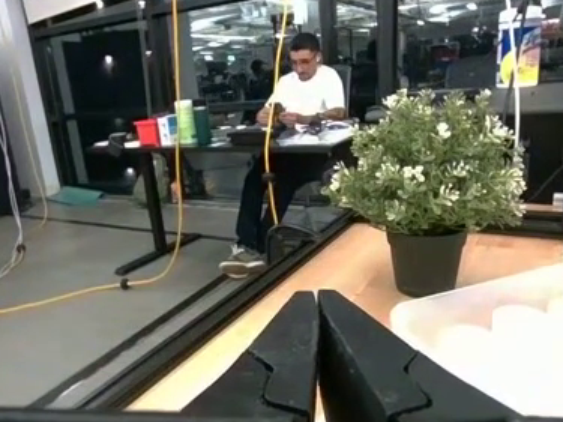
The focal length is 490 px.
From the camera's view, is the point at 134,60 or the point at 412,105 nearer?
the point at 412,105

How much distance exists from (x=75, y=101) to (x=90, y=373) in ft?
10.370

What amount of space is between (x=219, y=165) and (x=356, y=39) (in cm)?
140.2

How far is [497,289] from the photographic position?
15.58 inches

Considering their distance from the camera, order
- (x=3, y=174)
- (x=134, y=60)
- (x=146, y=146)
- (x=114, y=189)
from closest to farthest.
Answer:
(x=146, y=146), (x=3, y=174), (x=134, y=60), (x=114, y=189)

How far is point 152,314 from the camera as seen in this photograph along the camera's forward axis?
2.263m

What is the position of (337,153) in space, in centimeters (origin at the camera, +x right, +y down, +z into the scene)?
(22.0, -22.8, 198.3)

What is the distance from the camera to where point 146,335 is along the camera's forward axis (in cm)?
207.6

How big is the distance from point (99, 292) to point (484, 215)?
2.437 m

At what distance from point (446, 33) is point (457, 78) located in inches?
11.47

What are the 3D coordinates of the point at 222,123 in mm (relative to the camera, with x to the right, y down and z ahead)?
(-322, -470, 2644)

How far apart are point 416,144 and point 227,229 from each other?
301.6 cm

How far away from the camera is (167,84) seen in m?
3.813

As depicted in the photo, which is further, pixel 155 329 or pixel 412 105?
pixel 155 329

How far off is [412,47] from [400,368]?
3459 mm

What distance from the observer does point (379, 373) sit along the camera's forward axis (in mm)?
68

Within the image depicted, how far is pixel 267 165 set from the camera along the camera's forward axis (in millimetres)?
2051

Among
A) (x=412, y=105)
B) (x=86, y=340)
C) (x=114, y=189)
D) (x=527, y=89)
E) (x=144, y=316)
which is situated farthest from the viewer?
(x=114, y=189)

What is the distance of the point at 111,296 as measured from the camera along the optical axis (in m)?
2.508

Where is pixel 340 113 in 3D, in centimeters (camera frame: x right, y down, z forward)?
(32.6, -55.0, 279.4)

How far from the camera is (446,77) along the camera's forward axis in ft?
10.595

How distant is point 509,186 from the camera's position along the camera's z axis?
0.469 metres

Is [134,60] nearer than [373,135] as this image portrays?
No
